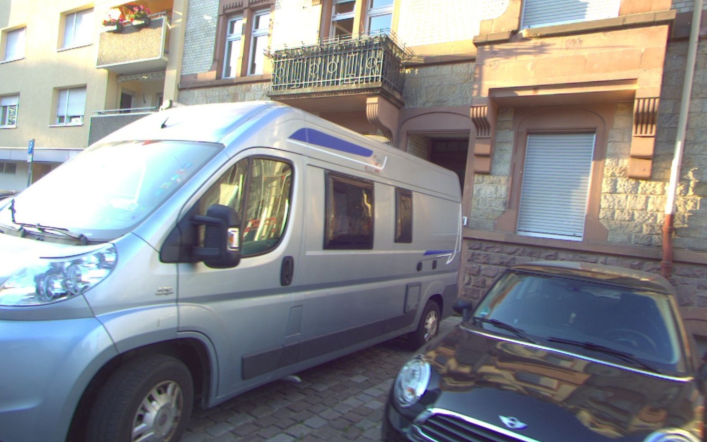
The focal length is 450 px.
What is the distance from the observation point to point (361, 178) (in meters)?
4.29

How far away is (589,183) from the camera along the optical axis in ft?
25.3

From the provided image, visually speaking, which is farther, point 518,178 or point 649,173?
point 518,178

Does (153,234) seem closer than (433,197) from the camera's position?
Yes

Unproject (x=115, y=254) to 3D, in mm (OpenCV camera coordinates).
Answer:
(-1262, 170, 2438)

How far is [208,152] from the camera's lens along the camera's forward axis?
3050 millimetres

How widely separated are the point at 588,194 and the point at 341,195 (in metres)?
5.07

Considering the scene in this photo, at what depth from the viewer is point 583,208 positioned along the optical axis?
7.75 m

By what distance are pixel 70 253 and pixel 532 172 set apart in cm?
763

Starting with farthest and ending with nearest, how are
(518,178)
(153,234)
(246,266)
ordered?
(518,178), (246,266), (153,234)

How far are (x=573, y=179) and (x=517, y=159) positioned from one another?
39.8 inches

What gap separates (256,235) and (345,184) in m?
0.90

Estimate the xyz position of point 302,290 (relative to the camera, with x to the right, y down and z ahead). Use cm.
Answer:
(-40, 53, 357)

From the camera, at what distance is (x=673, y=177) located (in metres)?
6.89

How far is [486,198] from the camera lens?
8.49 metres

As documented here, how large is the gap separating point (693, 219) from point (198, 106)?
7.10 meters

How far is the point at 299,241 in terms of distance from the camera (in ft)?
11.4

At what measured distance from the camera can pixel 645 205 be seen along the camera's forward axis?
23.3 ft

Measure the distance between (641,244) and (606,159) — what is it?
1450 mm

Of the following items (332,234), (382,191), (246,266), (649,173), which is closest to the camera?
(246,266)

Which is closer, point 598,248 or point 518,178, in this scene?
point 598,248

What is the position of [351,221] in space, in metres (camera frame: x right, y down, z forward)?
(-0.02, 0.01, 4.71)

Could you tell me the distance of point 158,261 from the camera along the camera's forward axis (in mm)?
2561
